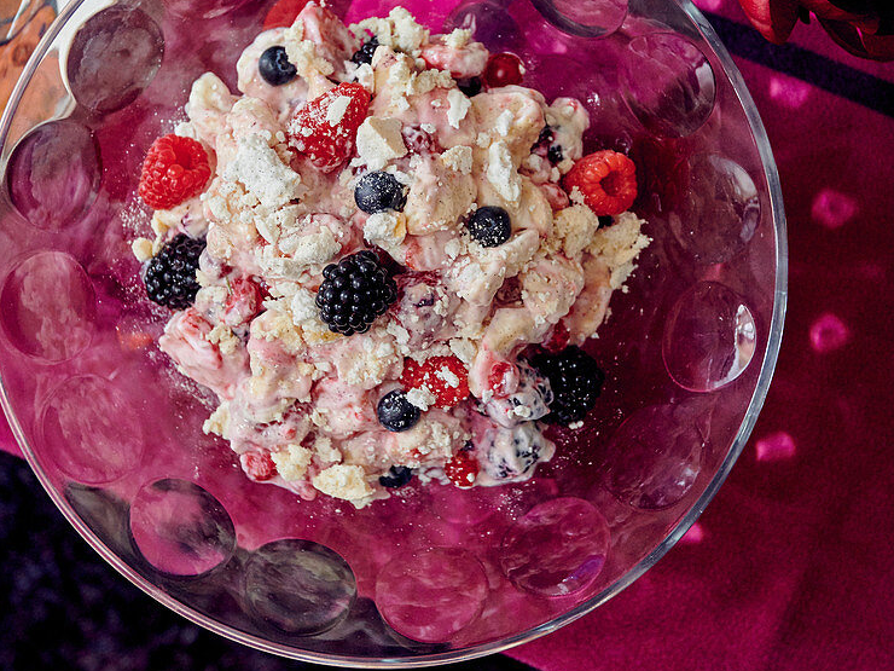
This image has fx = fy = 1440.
**From this photo, how wide is the trifle dessert?**
Roughly 0.165 m

**Before the grasp: does the raspberry near [330, 125] fit within a 0.044 m grip aperture? True or false?**
True

**Not the length, the width: how wide is the blackberry near [354, 293]?**
Roughly 0.022 m

